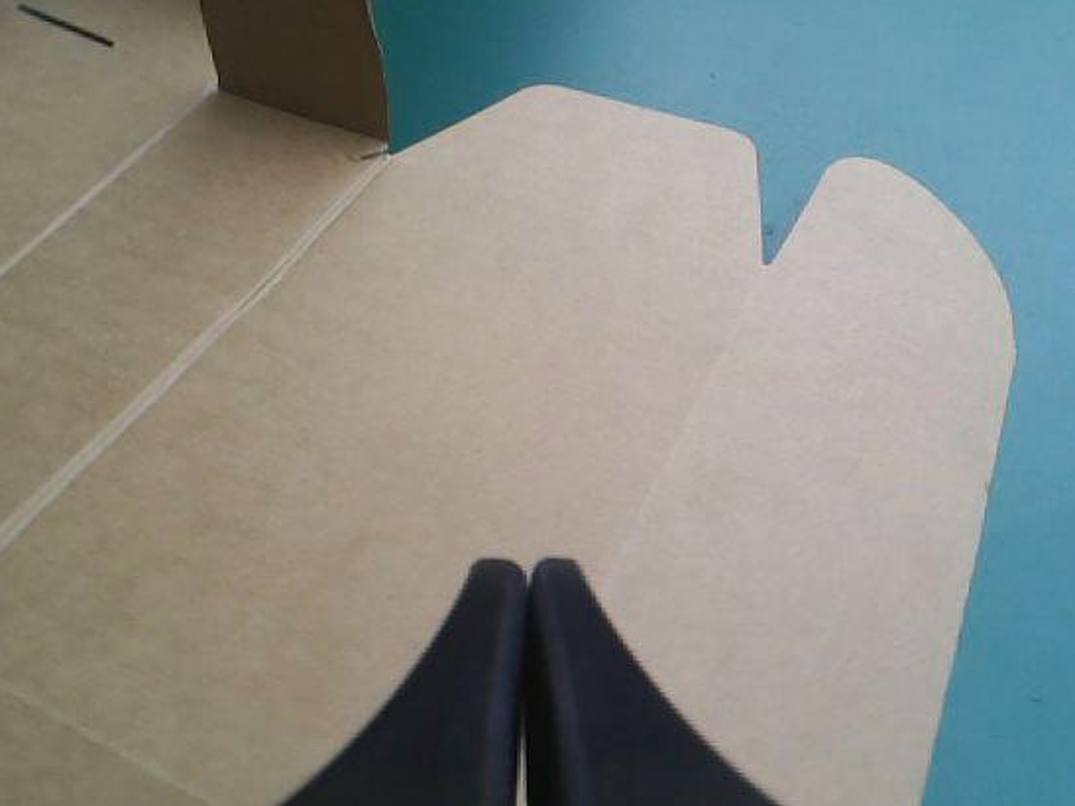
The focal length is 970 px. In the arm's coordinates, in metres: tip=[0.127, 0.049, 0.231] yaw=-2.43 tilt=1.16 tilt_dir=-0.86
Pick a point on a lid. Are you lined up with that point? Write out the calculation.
Lid: pixel (476, 380)
Where the gripper would land if it went straight down: below the picture
Gap right in the picture ~ -0.017 m
Gap up in the picture ~ 0.199 m
Picture right, in the arm's axes = (cos(yaw), sin(yaw)) = (cos(-2.43), sin(-2.43)) = (-0.757, -0.653)
Picture up, in the arm's axes = (-sin(yaw), cos(yaw)) = (0.653, -0.757)
Move = gap right * picture right + gap up * picture up = -0.017 * (-0.757, -0.653) + 0.199 * (0.653, -0.757) = (0.143, -0.140) m
Goal = tip + move = (0.127, 0.049) + (0.143, -0.140) = (0.270, -0.091) m
Distance to move = sqrt(0.143**2 + (-0.140)**2) = 0.200 m
Lined up (within 0.02 m)? 0.200 >= 0.02, so no
